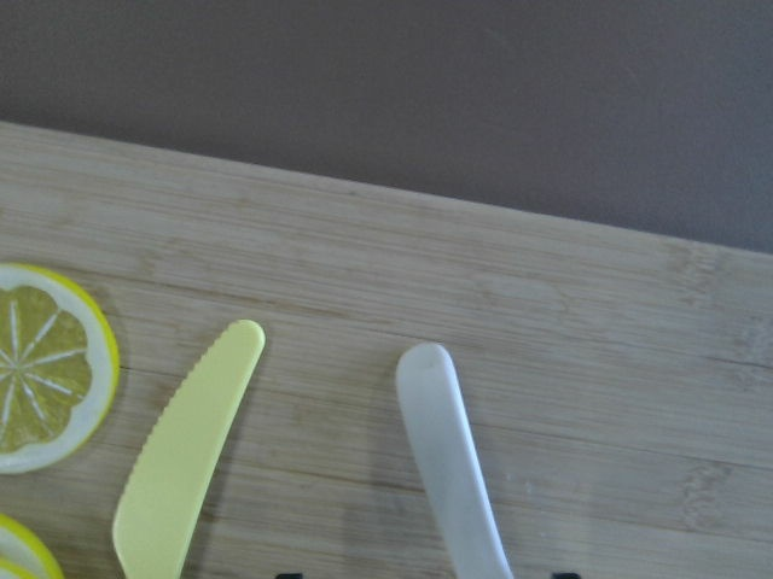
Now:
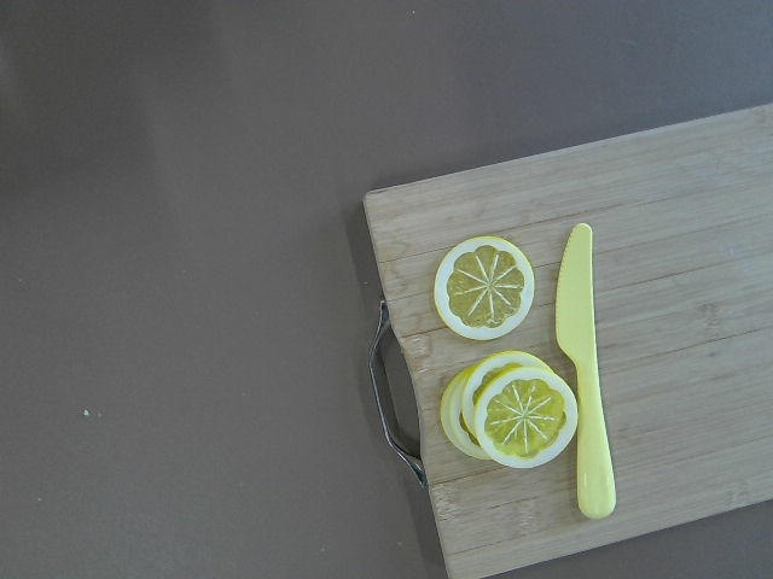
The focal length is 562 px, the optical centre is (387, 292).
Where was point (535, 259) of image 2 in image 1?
[137, 354]
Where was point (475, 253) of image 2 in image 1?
[12, 296]
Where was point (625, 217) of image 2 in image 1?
[343, 343]
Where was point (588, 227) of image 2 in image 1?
[260, 333]
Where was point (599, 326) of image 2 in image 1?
[217, 528]
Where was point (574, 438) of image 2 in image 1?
out of view
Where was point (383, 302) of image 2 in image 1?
out of view
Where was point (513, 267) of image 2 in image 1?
[79, 351]
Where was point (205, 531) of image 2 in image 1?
out of view
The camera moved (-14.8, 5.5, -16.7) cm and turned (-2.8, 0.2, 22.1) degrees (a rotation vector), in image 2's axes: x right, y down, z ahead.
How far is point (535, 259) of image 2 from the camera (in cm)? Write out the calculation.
Match in image 1: (137, 354)
Lens distortion: small
Corrected for the turn = (137, 354) rotated by (2.8, -0.2, -22.1) degrees = (173, 416)
Shift in x = 173 - 535 = -362 px
Pixels from centre = 173 - 387 = -214 px
Depth = (focal length × move right - pixels from centre × move ahead) / shift = (562 × (-14.8) - (-214) × (-16.7)) / (-362) = (-8317.6 - 3573.8) / (-362) = -11891.4 / (-362) = 32.8 cm
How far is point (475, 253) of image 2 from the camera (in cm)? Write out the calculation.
Match in image 1: (12, 296)
Lens distortion: small
Corrected for the turn = (12, 296) rotated by (2.8, -0.2, -22.1) degrees = (35, 410)
Shift in x = 35 - 475 = -440 px
Pixels from centre = 35 - 387 = -352 px
Depth = (focal length × move right - pixels from centre × move ahead) / shift = (562 × (-14.8) - (-352) × (-16.7)) / (-440) = (-8317.6 - 5878.4) / (-440) = -14196 / (-440) = 32.3 cm
